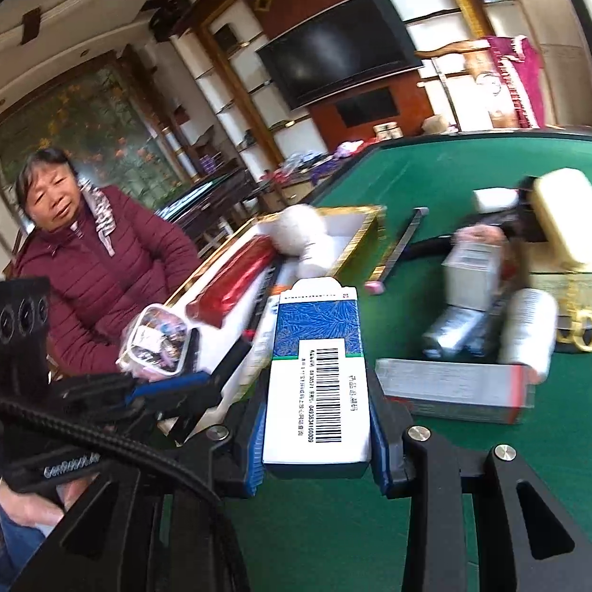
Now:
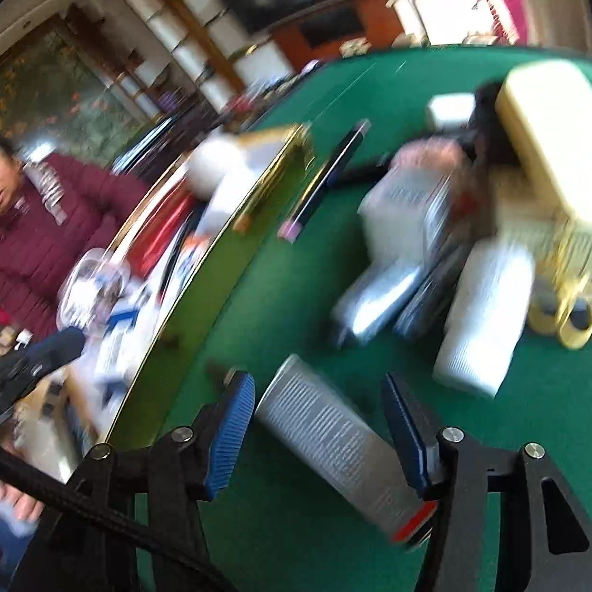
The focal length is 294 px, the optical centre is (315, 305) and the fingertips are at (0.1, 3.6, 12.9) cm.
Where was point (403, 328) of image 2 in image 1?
[476, 348]
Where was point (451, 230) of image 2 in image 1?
[501, 284]
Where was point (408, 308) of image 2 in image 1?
[478, 335]
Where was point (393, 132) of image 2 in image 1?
[445, 211]
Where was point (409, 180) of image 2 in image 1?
[472, 249]
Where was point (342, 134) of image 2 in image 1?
[404, 212]
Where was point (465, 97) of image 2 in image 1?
[501, 186]
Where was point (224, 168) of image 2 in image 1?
[309, 233]
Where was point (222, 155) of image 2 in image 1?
[309, 222]
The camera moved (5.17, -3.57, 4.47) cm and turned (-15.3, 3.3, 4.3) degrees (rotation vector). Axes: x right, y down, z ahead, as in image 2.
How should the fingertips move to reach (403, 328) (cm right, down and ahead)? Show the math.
In image 1: (476, 348)
Lens distortion: large, but it has little effect on this depth
Corrected for the turn = (476, 348) rotated by (15.3, -3.3, -4.3) degrees = (455, 258)
Disparity in y = 258 − 328 = -70 px
Pixels from centre = 258 − 305 = -47 px
Depth = (focal length × move down − pixels from centre × move ahead) ÷ disparity = (294 × (-3.57) − (-47) × 4.47) ÷ (-70) = (-1049.58 − (-210.09)) ÷ (-70) = -839.49 ÷ (-70) = 12.0 cm
Right of the camera = (x − centre x) × depth ÷ focal length = (403 − 315) × 12.0 ÷ 294 = 3.6 cm
Down from the camera = (y − centre y) × depth ÷ focal length = (328 − 305) × 12.0 ÷ 294 = 0.9 cm
From the fingertips = (right, down, depth) − fingertips = (3.6, 0.9, 12.0) − (0.1, 3.6, 12.9) = (3.5, -2.7, -0.9) cm
Between the fingers? no
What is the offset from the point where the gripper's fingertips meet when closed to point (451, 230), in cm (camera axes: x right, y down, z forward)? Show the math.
In image 1: (501, 284)
Lens distortion: large, but it has little effect on this depth
Corrected for the turn = (501, 284) rotated by (15.3, -3.3, -4.3) degrees = (484, 190)
Disparity in y = 190 − 230 = -40 px
Pixels from centre = 190 − 305 = -115 px
Depth = (focal length × move down − pixels from centre × move ahead) ÷ disparity = (294 × (-3.57) − (-115) × 4.47) ÷ (-40) = (-1049.58 − (-514.05)) ÷ (-40) = -535.53 ÷ (-40) = 13.4 cm
Right of the camera ≈ 6.9 cm
Down from the camera ≈ -3.8 cm
From the fingertips = (right, down, depth) − fingertips = (6.9, -3.8, 13.4) − (0.1, 3.6, 12.9) = (6.8, -7.4, 0.5) cm
Between the fingers? no
